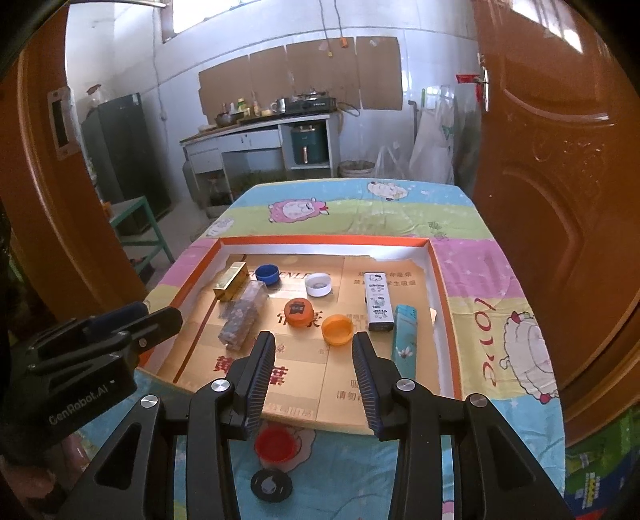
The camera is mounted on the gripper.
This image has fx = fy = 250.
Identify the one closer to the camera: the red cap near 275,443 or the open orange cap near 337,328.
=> The red cap, by the look of it.
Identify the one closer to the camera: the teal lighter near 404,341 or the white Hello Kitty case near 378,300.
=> The teal lighter, by the look of it.
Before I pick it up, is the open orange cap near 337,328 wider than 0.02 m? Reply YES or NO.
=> YES
